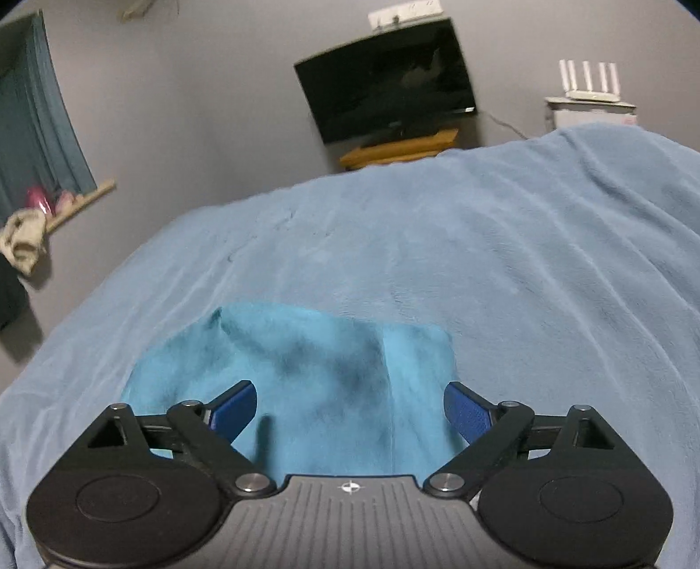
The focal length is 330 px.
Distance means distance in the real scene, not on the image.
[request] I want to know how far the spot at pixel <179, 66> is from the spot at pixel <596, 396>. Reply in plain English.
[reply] That's roughly 246.4 centimeters.
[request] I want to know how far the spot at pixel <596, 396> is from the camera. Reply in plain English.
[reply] I'd say 19.9 centimeters.
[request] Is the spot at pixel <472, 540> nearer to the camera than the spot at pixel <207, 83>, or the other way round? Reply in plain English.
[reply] The closer one is the spot at pixel <472, 540>.
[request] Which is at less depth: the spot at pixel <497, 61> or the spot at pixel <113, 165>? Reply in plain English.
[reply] The spot at pixel <497, 61> sits closer.
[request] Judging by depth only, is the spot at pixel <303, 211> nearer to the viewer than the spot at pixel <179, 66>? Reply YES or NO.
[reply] YES
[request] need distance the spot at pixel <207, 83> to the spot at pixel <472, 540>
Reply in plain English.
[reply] Best guess: 224.8 centimeters.
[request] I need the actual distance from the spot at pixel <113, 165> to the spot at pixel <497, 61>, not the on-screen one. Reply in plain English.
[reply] Best guess: 223.0 centimeters.
